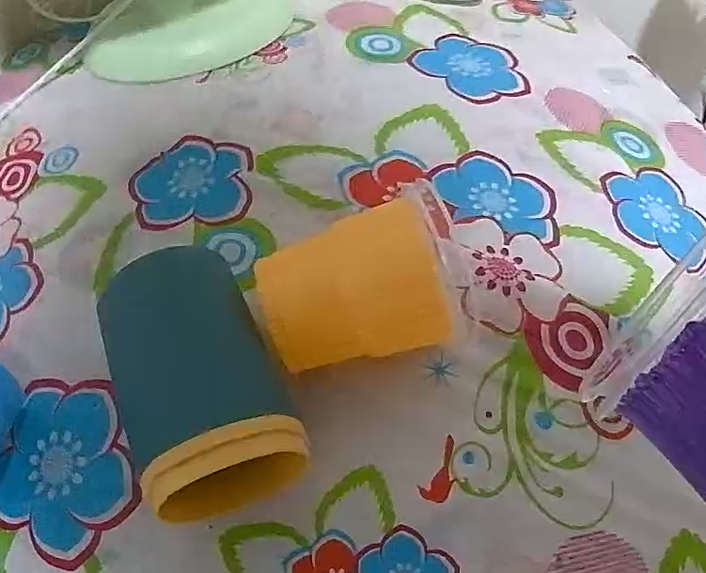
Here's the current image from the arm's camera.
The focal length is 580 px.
### How much distance lies between pixel [685, 26] and the orange cup at [355, 300], point to point?
86.7 cm

### Tell me the distance from the viewpoint to the orange cup at [355, 300].
22.6 cm

### Say the depth of pixel [302, 120].
36.9 cm

